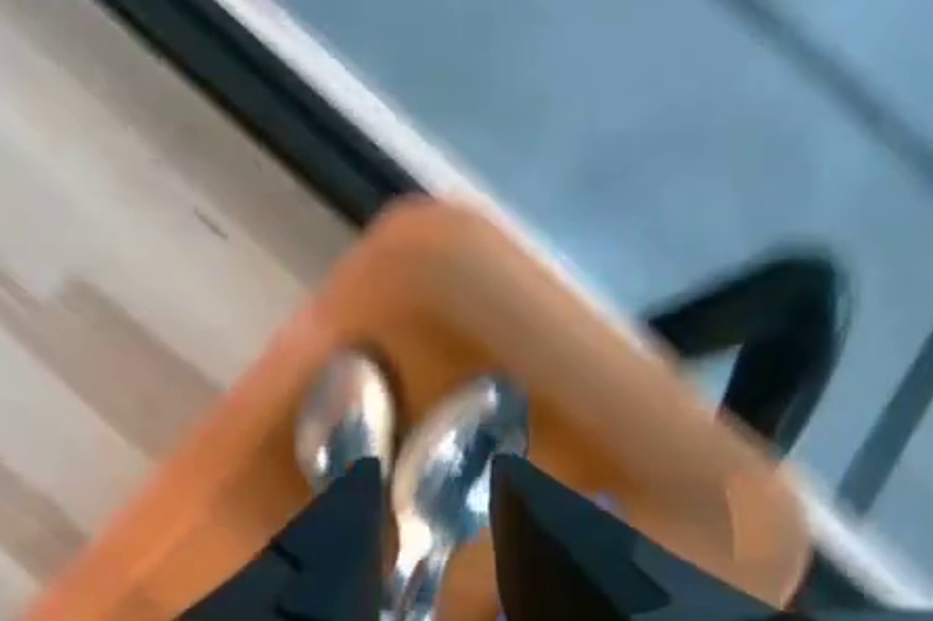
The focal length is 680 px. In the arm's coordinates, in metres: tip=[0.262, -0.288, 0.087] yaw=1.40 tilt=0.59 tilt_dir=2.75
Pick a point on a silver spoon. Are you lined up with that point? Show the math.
Silver spoon: at (346, 417)
Where the gripper would land: (362, 497)
Offset right in the image ≈ -0.008 m
Offset up in the image ≈ 0.021 m
Image right, in the arm's axes = (cos(yaw), sin(yaw)) = (cos(1.40), sin(1.40)) = (0.170, 0.985)
Image up, in the arm's axes = (-sin(yaw), cos(yaw)) = (-0.985, 0.170)
Move = offset right × image right + offset up × image up = -0.008 × (0.170, 0.985) + 0.021 × (-0.985, 0.170) = (-0.022, -0.004) m
Target = tip + move = (0.262, -0.288) + (-0.022, -0.004) = (0.240, -0.292) m
Length of the move = √((-0.022)² + (-0.004)²) = 0.022 m
Lined up (within 0.02 m)? 0.022 ≥ 0.02, so no
